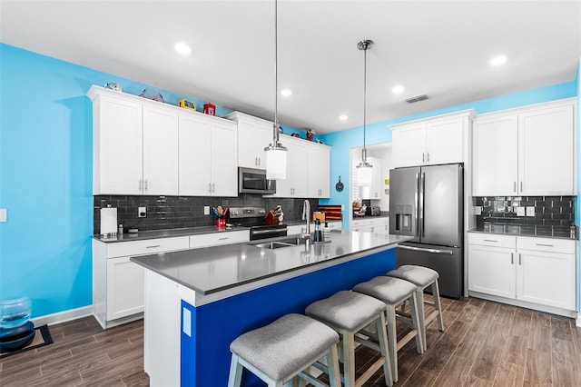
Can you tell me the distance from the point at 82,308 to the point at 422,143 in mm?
4747

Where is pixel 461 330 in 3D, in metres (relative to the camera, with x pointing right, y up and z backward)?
(1.70, -1.36, -2.83)

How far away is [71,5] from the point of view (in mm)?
2125

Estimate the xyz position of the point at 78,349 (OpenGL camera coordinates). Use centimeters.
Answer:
(-181, -133, -243)

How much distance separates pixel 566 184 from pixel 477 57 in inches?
76.0

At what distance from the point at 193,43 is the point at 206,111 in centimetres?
142

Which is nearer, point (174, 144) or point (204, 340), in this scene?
point (204, 340)

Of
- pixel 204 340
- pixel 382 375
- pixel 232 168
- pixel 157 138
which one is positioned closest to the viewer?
pixel 204 340

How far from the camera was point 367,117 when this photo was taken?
495cm

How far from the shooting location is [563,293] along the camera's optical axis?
313cm

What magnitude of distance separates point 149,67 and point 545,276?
500 centimetres

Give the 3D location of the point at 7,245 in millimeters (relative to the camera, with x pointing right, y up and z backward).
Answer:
(-2655, -490, -2668)

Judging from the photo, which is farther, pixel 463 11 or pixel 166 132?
pixel 166 132

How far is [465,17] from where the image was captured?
223 cm

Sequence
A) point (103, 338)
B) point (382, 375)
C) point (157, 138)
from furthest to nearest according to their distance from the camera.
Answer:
point (157, 138) > point (103, 338) > point (382, 375)

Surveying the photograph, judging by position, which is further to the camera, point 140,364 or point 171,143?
point 171,143

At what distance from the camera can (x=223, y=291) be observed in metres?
1.44

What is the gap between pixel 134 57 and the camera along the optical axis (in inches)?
113

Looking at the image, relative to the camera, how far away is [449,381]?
6.68 ft

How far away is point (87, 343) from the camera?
8.29 ft

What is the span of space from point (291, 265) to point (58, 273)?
275 cm

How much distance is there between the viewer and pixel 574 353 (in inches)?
94.3

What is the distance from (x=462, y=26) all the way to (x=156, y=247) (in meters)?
3.55
